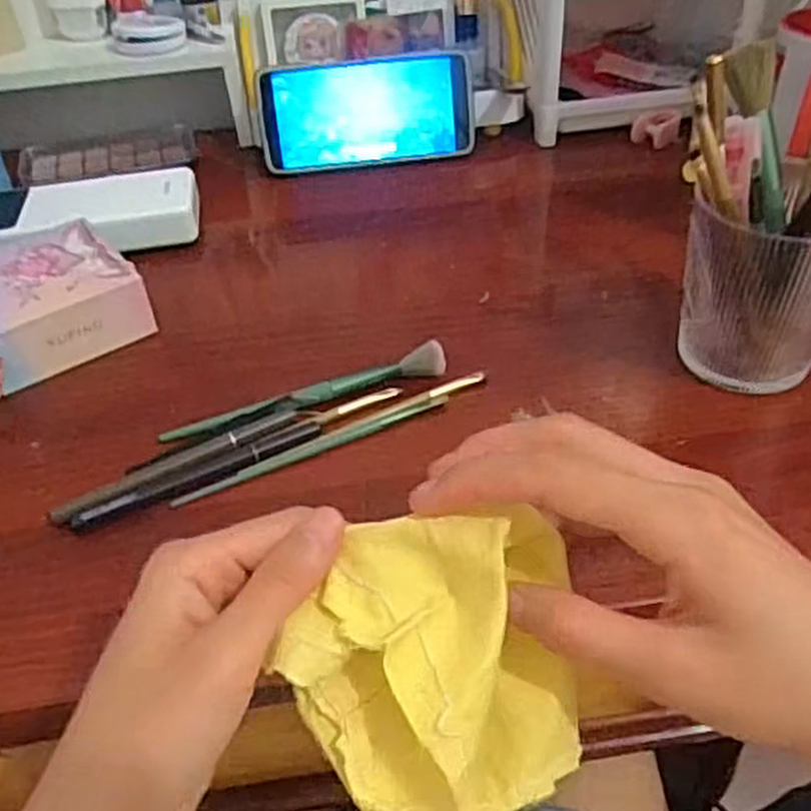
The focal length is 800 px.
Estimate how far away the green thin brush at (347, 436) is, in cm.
41.2
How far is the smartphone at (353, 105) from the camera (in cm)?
63.0
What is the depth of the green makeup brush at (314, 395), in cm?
43.0
